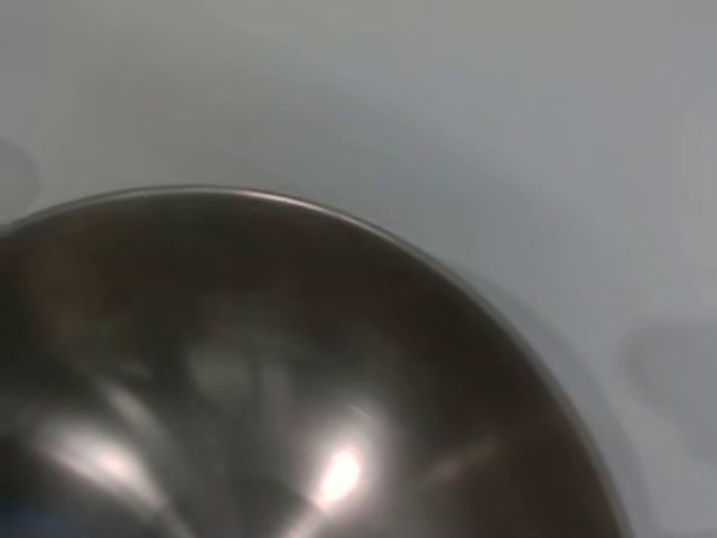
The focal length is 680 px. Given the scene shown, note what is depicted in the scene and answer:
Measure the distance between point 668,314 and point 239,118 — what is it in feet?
0.628

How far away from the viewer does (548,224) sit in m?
0.269

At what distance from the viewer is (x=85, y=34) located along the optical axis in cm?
31.6

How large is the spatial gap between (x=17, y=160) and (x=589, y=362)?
9.77 inches

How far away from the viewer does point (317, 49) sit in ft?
1.006

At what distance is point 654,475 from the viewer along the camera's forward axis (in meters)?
0.236

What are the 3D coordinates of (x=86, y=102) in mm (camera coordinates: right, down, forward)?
(-123, -74, 302)

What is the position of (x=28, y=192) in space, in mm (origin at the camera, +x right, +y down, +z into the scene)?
(-141, -33, 287)

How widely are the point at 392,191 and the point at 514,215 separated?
50 millimetres

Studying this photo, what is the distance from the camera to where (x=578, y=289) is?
259 mm

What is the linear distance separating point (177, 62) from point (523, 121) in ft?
0.513

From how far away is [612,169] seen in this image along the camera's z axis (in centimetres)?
27.6

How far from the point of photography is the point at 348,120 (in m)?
0.292

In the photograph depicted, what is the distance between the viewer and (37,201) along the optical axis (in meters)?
0.285

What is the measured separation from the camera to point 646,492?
0.234 m

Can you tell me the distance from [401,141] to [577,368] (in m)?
0.115

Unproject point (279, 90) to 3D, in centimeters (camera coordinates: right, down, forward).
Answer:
(-3.8, -8.0, 30.1)

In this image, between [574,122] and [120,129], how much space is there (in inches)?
7.63
